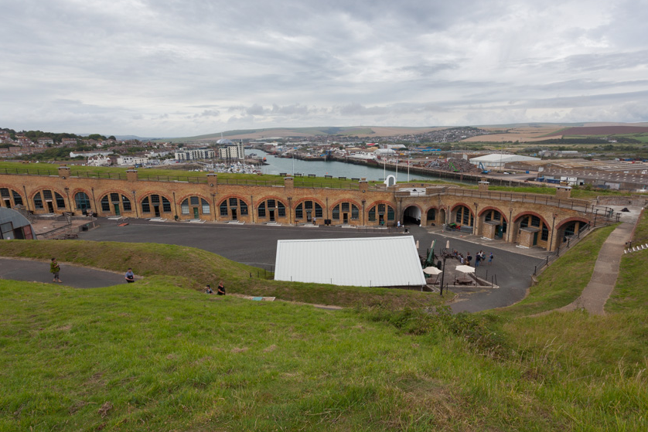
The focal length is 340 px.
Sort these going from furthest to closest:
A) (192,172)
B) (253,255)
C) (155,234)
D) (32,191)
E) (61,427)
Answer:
(192,172)
(32,191)
(155,234)
(253,255)
(61,427)

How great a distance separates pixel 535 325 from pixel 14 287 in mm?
21111

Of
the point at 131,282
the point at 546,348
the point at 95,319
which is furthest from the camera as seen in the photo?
the point at 131,282

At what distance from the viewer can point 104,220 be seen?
43052 millimetres

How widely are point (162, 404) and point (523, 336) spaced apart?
921cm

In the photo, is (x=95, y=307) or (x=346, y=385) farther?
(x=95, y=307)

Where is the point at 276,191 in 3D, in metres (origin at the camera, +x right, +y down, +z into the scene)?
(-5.78, -2.98, 43.00)

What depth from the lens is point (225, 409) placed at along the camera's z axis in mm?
5571

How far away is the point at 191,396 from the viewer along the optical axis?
6.20 meters

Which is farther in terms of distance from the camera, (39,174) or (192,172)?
(192,172)

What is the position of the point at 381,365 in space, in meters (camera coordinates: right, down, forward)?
(1.29, 3.32, 7.36)

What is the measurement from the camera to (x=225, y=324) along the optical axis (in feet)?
39.1

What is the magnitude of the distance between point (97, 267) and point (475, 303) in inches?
919

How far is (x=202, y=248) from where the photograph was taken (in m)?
32.2

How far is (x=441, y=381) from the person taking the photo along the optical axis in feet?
20.0

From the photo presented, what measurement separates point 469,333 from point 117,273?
2070cm

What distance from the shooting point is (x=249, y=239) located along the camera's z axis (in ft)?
116

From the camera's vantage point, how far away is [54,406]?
6.28 meters

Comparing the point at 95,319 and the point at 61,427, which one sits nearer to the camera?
the point at 61,427

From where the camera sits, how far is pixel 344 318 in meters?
13.8

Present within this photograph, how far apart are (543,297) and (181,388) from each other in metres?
18.5

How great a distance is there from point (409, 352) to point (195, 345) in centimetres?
582

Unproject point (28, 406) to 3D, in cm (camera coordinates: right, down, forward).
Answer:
(-522, 341, 629)
